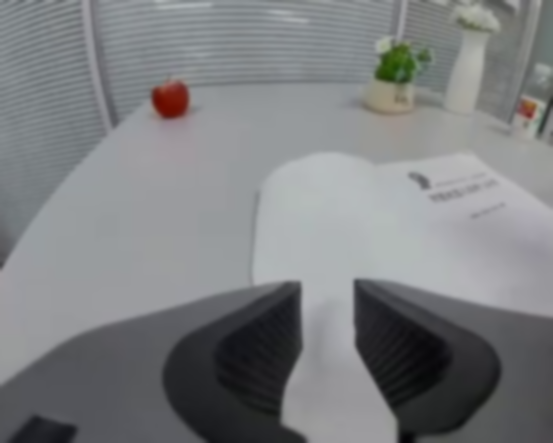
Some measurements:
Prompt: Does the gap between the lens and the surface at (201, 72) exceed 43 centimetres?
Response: Yes.

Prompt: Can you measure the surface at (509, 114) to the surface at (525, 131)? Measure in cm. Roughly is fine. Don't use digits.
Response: One hundred thirty-one centimetres.

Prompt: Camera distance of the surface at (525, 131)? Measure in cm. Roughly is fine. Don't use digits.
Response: Thirty-three centimetres.

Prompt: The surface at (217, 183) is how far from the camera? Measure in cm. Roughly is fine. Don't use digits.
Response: Twenty-nine centimetres.

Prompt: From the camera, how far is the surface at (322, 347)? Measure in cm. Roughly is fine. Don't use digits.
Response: Fourteen centimetres.

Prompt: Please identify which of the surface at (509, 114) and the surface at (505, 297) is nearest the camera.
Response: The surface at (505, 297).

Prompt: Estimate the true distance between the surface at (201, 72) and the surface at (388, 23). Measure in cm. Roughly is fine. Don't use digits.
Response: Seventy-five centimetres.

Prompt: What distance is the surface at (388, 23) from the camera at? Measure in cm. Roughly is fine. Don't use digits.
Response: Sixty-four centimetres.

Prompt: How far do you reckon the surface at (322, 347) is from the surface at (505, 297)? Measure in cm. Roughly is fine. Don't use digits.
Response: Fourteen centimetres.

